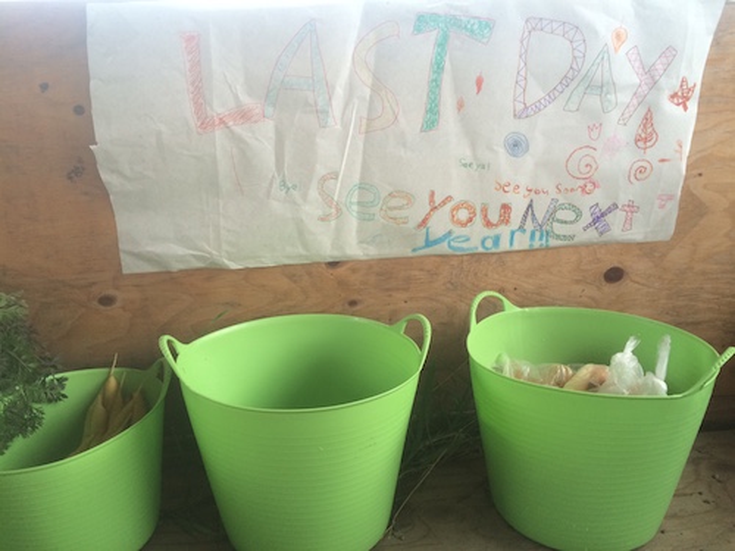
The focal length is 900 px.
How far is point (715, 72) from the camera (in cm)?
139.3
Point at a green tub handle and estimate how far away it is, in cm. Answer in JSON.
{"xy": [425, 332], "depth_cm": 127.7}
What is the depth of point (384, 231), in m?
1.397
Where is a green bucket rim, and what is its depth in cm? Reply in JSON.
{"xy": [306, 316], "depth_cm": 139.0}
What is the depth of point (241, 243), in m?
1.364
